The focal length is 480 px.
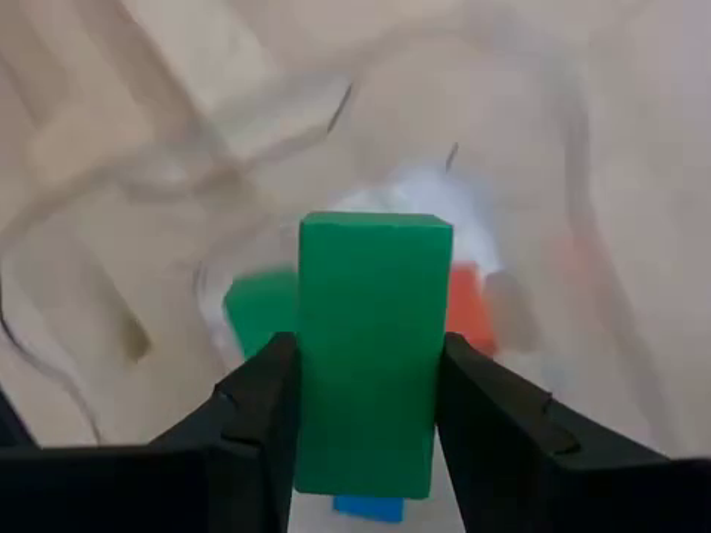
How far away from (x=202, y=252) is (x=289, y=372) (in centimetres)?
16.7

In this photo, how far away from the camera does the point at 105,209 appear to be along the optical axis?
0.791 feet

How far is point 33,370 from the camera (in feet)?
0.819

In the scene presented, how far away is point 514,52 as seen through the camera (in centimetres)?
21.3

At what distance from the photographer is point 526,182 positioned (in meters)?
0.214

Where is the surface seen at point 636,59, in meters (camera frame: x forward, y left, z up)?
(0.207, -0.118, 0.087)

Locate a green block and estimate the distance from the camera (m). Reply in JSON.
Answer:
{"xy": [371, 348], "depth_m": 0.093}

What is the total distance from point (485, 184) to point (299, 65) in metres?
0.103

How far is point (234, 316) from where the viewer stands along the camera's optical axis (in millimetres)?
214

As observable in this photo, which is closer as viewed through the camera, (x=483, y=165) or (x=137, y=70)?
(x=483, y=165)

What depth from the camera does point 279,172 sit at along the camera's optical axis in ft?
0.750

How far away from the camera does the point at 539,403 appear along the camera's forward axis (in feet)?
0.241

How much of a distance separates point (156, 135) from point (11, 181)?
8.9 cm

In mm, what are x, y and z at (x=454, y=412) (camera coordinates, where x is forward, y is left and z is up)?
(91, -18, -28)

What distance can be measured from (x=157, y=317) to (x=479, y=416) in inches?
7.85

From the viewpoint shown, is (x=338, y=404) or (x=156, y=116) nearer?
(x=338, y=404)

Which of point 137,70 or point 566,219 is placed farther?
point 137,70

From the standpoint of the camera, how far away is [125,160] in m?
0.239

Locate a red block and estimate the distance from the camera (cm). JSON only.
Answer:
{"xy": [468, 302], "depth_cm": 20.1}
